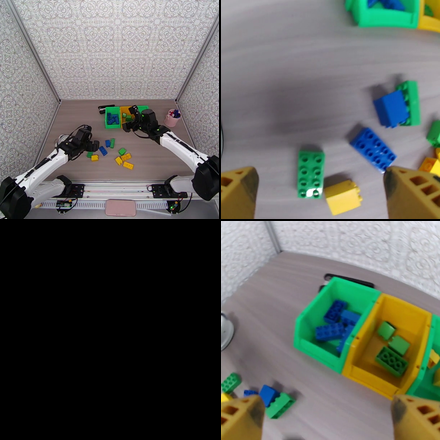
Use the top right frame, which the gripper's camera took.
Question: How far in front of the end effector tip, along its axis, is the green brick located at column 311, row 174? No need to be exact.
Answer: Along the tool axis, the green brick located at column 311, row 174 sits beyond the tool tip by 53mm.

Question: From the wrist camera view, is the green brick located at column 311, row 174 on the gripper's left side?
Answer: Yes.

